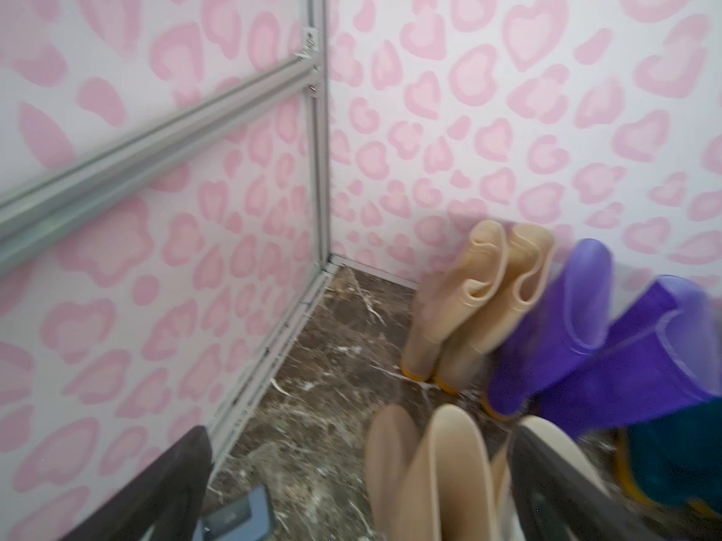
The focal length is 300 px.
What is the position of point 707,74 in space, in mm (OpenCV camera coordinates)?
(404, -214, 357)

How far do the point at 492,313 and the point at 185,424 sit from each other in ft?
1.60

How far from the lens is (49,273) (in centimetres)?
25.2

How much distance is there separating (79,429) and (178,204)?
0.812 feet

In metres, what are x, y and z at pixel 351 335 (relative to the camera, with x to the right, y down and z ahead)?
(-0.020, 0.122, 0.604)

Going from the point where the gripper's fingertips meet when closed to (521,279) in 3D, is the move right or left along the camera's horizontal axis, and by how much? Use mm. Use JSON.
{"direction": "right", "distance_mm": 181}

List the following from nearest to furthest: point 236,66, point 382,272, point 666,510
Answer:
point 236,66 → point 666,510 → point 382,272

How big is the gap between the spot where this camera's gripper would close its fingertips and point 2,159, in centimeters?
28.6

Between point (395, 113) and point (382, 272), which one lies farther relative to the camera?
point (382, 272)

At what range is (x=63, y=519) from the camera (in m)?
0.33

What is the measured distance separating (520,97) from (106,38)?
474 mm

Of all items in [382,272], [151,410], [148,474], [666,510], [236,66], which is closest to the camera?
[148,474]

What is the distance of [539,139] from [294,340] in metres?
0.52

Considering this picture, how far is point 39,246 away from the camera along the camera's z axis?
20.8 cm

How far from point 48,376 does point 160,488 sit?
31.7cm

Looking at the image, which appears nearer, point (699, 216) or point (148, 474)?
point (148, 474)

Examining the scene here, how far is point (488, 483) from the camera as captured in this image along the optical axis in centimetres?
21.5

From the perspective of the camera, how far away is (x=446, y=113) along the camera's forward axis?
478 mm

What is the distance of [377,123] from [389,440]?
1.572 feet

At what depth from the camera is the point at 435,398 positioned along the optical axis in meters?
0.53

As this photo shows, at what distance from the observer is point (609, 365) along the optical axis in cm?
34.9

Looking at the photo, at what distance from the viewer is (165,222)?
344mm

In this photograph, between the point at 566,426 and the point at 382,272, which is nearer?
the point at 566,426

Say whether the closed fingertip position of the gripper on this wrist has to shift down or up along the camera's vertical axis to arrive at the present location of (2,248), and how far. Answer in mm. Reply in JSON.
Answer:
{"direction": "up", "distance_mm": 64}

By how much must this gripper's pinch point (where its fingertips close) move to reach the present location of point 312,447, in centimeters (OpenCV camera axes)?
(-7.4, 20.7, 37.4)

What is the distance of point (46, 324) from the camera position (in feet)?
0.86

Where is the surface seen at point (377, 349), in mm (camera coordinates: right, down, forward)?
(30, 143, 587)
